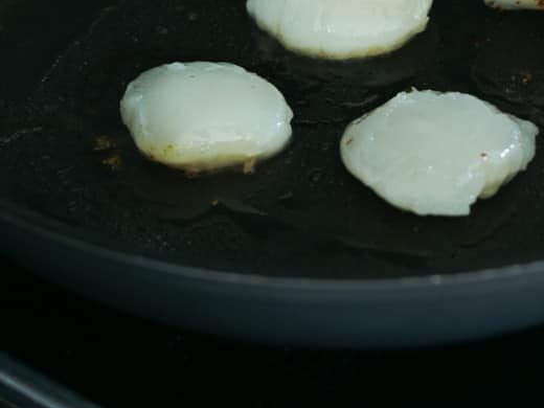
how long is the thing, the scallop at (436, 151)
4.3 cm
